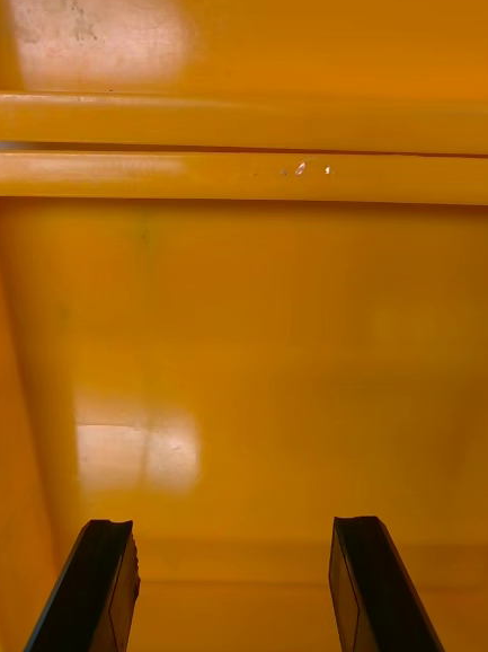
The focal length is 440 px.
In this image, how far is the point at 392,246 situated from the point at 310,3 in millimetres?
112

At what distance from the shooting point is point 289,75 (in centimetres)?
19.2

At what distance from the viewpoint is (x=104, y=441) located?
0.265m

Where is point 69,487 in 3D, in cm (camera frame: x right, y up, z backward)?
(-11.1, -10.3, -27.9)

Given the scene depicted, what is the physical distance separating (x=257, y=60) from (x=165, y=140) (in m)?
0.077

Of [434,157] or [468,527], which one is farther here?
[468,527]

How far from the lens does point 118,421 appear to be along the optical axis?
260 millimetres

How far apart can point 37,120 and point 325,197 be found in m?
0.099

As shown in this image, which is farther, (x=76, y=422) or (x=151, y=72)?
(x=76, y=422)

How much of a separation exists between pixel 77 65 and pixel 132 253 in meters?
0.085

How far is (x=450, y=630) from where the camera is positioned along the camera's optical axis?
296mm

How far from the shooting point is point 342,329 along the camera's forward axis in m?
0.237

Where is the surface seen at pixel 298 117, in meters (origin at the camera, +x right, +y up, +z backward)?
(0.017, 0.067, -0.142)

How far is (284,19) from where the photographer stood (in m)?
0.184

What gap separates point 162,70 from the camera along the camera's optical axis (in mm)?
192

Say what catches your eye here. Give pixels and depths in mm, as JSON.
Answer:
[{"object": "yellow bin", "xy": [259, 346], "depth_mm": 241}]

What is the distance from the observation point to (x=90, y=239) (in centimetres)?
21.9

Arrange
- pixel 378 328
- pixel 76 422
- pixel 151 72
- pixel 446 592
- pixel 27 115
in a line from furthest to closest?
pixel 446 592 > pixel 76 422 > pixel 378 328 > pixel 151 72 > pixel 27 115
